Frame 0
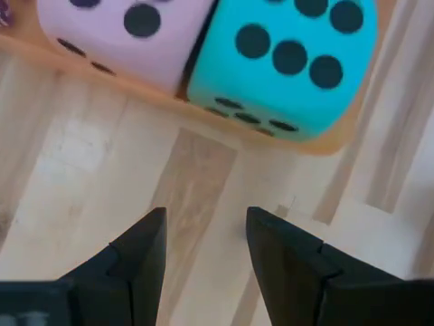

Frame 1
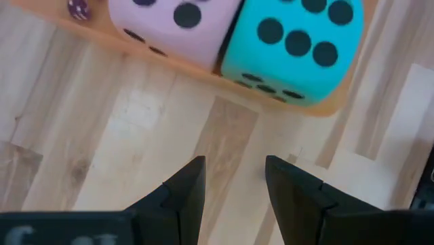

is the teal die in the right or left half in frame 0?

right

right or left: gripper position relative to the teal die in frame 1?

left

